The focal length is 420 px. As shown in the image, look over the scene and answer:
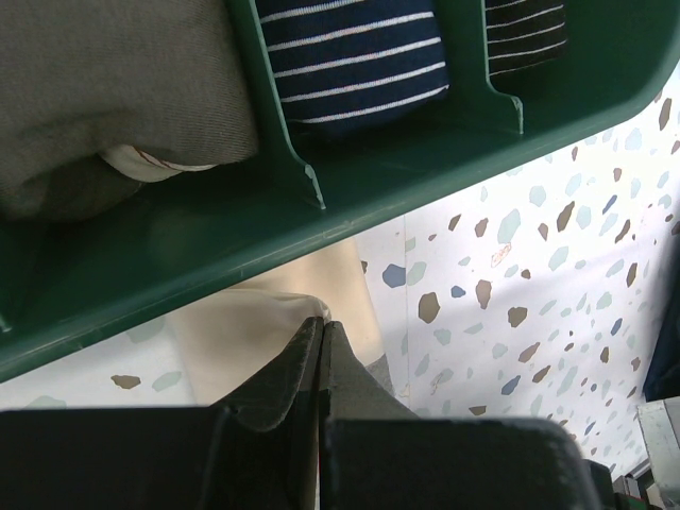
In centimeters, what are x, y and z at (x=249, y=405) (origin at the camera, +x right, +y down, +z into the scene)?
(-1.8, 2.6, 7.4)

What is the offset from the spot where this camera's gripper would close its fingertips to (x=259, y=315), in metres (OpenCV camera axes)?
(-0.028, -0.001, 0.024)

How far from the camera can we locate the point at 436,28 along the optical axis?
10.9 cm

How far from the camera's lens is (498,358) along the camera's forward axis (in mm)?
270

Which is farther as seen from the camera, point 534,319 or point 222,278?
point 534,319

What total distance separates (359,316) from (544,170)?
0.136 m

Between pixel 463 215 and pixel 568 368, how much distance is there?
18.6 centimetres

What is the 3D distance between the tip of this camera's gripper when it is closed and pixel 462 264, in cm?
10.8

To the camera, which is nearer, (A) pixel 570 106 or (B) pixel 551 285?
(A) pixel 570 106

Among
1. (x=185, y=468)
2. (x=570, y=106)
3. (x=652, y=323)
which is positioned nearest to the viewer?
(x=185, y=468)

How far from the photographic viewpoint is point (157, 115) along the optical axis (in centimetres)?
7.5

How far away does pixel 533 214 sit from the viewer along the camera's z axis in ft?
0.794

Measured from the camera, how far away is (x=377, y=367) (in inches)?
8.59

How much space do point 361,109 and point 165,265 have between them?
61mm

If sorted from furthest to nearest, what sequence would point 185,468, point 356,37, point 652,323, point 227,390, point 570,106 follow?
point 652,323 > point 227,390 > point 570,106 > point 356,37 > point 185,468

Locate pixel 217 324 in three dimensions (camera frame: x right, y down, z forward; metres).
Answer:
(-0.052, 0.027, 0.167)

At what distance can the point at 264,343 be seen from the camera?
176 millimetres

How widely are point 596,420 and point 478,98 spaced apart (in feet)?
1.231

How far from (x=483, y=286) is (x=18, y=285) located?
21.7 centimetres

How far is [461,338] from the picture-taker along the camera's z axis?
0.245 m

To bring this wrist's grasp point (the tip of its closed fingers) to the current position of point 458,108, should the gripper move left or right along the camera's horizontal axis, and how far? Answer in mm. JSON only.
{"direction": "right", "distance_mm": 40}

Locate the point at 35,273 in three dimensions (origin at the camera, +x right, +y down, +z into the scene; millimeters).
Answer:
(-63, 3, 83)

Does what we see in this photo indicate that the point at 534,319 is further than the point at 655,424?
Yes

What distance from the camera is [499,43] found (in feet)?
0.395

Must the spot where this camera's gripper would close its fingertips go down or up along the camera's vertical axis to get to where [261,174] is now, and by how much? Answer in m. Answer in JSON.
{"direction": "up", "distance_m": 0.046}

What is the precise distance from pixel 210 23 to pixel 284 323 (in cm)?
11.9

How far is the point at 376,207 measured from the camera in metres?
0.087
